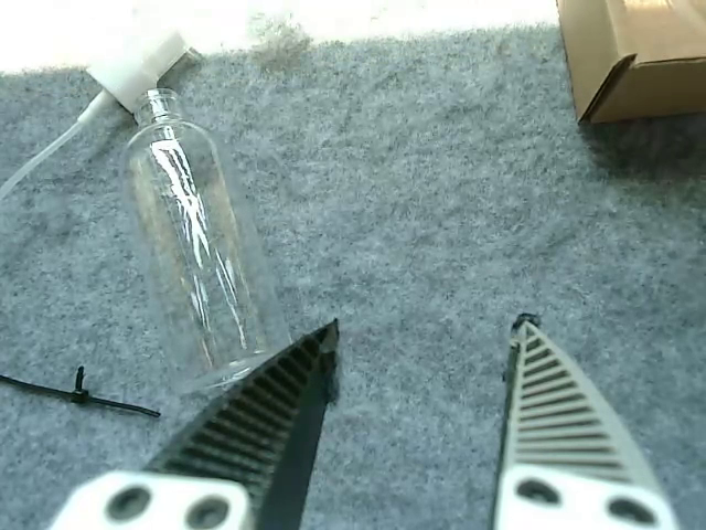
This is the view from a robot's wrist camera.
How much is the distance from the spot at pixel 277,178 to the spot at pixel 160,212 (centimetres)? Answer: Estimated: 4.8 centimetres.
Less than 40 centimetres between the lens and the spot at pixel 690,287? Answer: Yes
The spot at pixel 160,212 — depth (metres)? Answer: Looks like 0.178 metres.
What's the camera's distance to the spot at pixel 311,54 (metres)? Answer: 0.211 metres from the camera.
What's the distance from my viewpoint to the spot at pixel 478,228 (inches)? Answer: The depth is 7.4 inches.
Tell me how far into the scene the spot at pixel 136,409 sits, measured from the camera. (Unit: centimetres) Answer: The spot at pixel 136,409 sits about 19.1 centimetres away.
